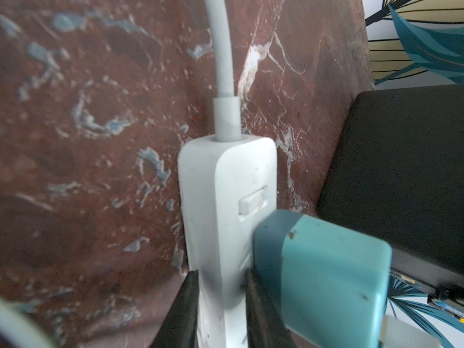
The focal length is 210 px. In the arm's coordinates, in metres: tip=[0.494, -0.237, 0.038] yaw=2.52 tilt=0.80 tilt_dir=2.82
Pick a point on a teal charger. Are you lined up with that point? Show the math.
Teal charger: at (321, 265)
Going straight down, the gripper lands at: (220, 278)
Offset right in the image ≈ 0.015 m
Offset up in the image ≈ 0.020 m
Image right, in the arm's axes = (cos(yaw), sin(yaw)) = (cos(2.52), sin(2.52)) = (-0.813, 0.582)
Image up, in the arm's axes = (-sin(yaw), cos(yaw)) = (-0.582, -0.813)
Move = offset right × image right + offset up × image up = 0.015 × (-0.813, 0.582) + 0.020 × (-0.582, -0.813) = (-0.024, -0.008) m
Target = tip + move = (0.494, -0.237) + (-0.024, -0.008) = (0.470, -0.245) m
Length of the move = √((-0.024)² + (-0.008)²) = 0.025 m
Lined up (within 0.02 m)? 0.025 ≥ 0.02, so no
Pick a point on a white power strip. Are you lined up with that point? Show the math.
White power strip: at (228, 172)
Going straight down, the gripper lands at: (220, 278)
Offset right in the image ≈ -0.001 m
Offset up in the image ≈ 0.050 m
Image right, in the arm's axes = (cos(yaw), sin(yaw)) = (cos(2.52), sin(2.52)) = (-0.813, 0.582)
Image up, in the arm's axes = (-sin(yaw), cos(yaw)) = (-0.582, -0.813)
Move = offset right × image right + offset up × image up = -0.001 × (-0.813, 0.582) + 0.050 × (-0.582, -0.813) = (-0.028, -0.041) m
Target = tip + move = (0.494, -0.237) + (-0.028, -0.041) = (0.466, -0.278) m
Length of the move = √((-0.028)² + (-0.041)²) = 0.050 m
Lined up (within 0.02 m)? 0.050 ≥ 0.02, so no
